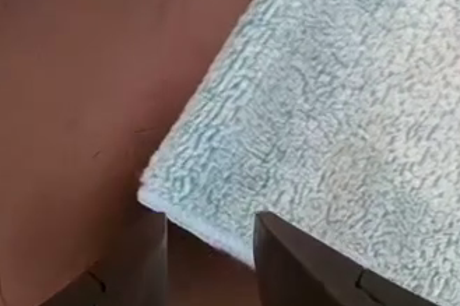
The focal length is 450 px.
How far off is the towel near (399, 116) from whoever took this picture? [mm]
The depth is 148 mm.
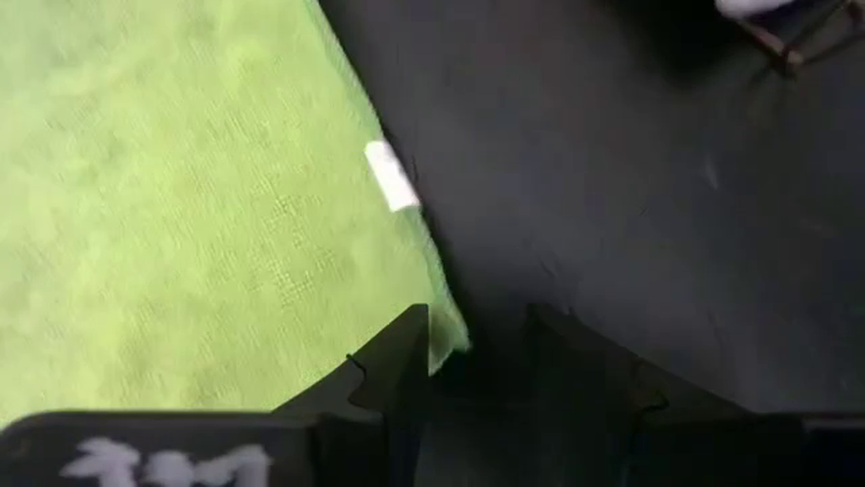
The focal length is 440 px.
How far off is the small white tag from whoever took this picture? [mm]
The depth is 141 mm.
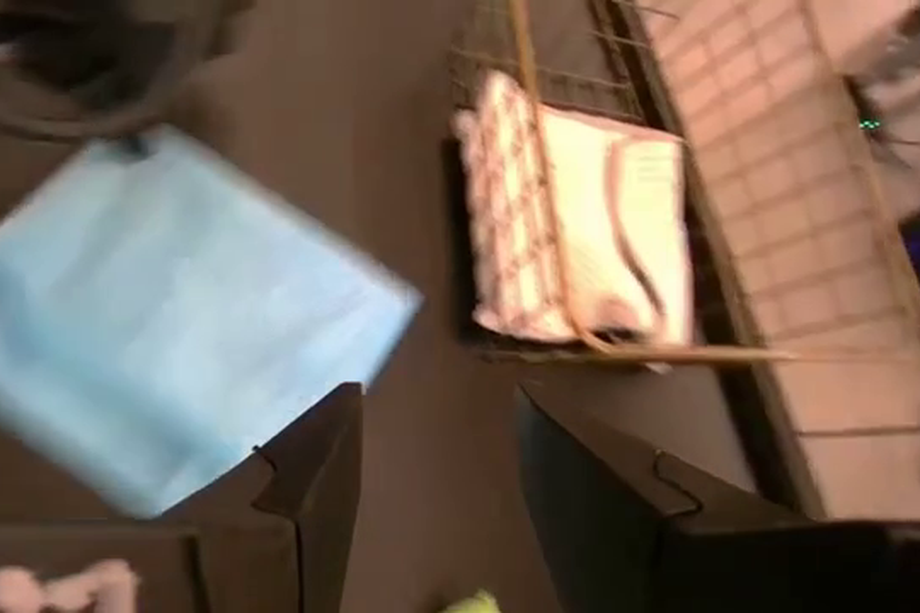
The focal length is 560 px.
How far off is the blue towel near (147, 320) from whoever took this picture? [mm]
The depth is 271 mm.
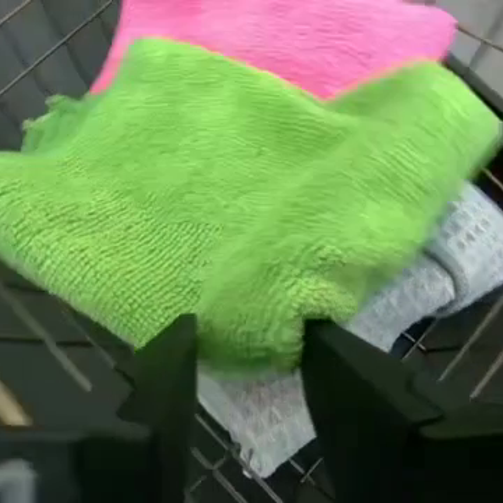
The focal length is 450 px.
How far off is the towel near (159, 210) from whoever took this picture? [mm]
The depth is 141 mm.
